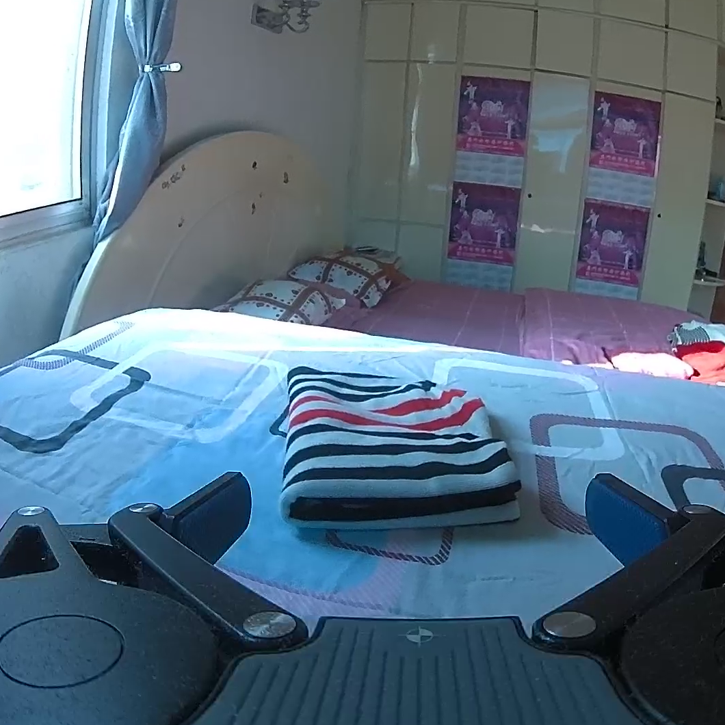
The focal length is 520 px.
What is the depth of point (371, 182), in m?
2.924
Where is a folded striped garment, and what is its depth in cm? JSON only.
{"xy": [397, 453], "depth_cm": 49.1}
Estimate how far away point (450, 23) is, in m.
2.483
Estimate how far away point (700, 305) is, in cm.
310.1
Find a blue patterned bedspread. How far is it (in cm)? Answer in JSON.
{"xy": [113, 402], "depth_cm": 62.9}
